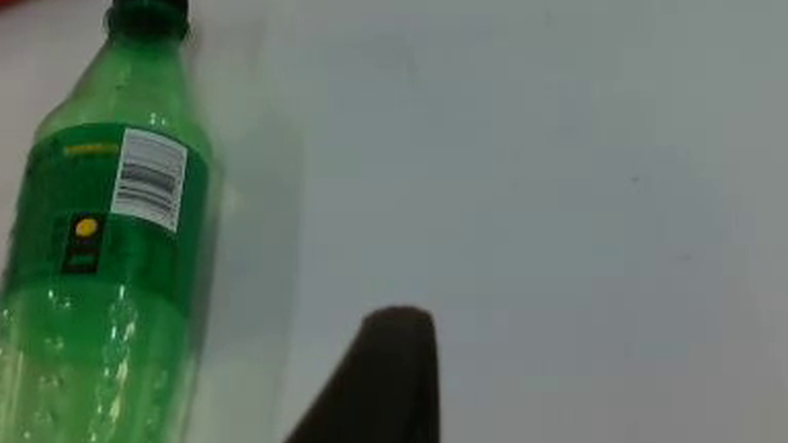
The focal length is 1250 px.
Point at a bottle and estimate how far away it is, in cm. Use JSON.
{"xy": [93, 333], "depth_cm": 38.0}
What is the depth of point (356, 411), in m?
0.094
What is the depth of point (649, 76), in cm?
49.2
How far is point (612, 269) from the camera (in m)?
0.440
